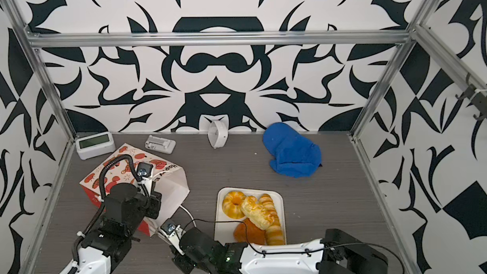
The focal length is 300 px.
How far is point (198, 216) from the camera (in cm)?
98.9
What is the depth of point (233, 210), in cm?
96.1
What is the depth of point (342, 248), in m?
0.489
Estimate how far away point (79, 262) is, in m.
0.534
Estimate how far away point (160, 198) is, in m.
0.736
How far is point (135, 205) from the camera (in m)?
0.638
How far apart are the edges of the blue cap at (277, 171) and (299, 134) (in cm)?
19.2
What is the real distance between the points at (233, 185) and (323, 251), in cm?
58.4
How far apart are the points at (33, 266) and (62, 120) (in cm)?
55.8
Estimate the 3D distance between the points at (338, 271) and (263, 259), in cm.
14.8
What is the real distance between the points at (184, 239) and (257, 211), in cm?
32.0
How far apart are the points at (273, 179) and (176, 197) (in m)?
0.366
